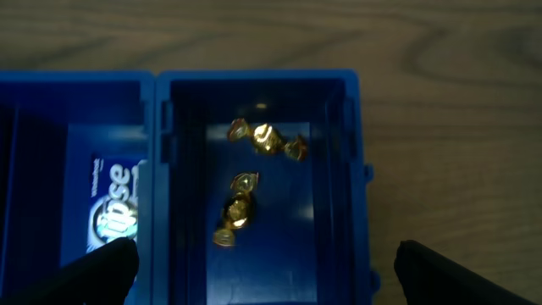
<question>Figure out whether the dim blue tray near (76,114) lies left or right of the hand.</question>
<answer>Left.</answer>
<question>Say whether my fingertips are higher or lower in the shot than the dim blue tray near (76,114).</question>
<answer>Lower.</answer>
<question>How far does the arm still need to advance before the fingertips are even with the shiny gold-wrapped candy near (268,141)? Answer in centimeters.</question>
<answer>11.5 cm.</answer>
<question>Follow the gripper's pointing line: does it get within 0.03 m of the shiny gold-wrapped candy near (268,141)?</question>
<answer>Yes.</answer>
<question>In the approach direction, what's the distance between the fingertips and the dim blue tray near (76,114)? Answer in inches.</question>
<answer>3.7 in.</answer>
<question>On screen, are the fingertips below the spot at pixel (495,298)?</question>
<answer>No.</answer>
